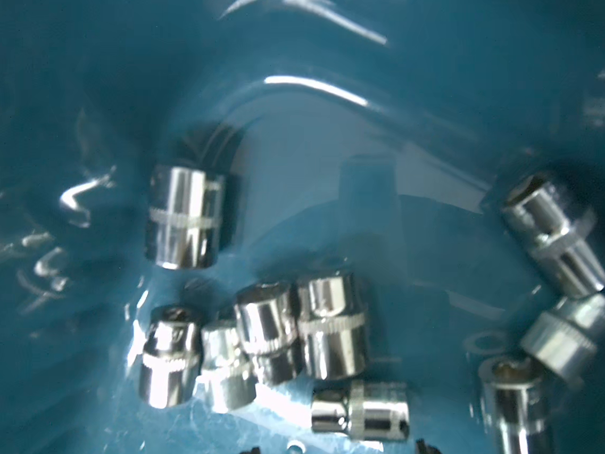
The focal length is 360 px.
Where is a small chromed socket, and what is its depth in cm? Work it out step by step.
Location: (187, 191)
Edges: (180, 268), (189, 167)
Size in the image = sqrt((189 - 180)^2 + (268 - 167)^2) = 101 px
Physical size ≈ 2.6 cm
Depth = focal length * physical size / size in the image = 360 * 2.6 / 101 = 9.3 cm
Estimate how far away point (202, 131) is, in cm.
10.0
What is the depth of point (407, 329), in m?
0.113
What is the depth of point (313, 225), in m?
0.108
